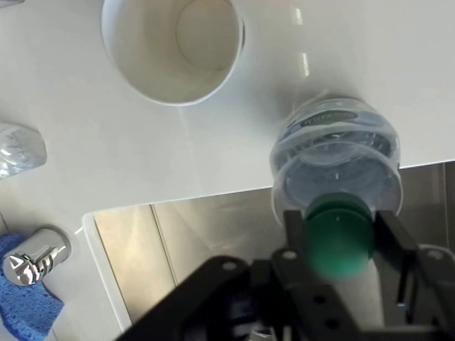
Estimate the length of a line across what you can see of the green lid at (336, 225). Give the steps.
Actual span ≈ 3.5 cm
Endpoints: (333, 193), (343, 277)
Span in pixels = √((343 - 333)² + (277 - 193)²) = 85 px
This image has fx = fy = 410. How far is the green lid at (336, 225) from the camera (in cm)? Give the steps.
Depth = focal length · actual span / span in pixels = 410 · 3.5 / 85 = 16.9 cm
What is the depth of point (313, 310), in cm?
9.3
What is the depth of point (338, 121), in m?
0.23
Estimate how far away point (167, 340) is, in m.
0.09
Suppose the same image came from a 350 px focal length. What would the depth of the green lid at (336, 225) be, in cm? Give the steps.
Depth = focal length · actual span / span in pixels = 350 · 3.5 / 85 = 14.4 cm
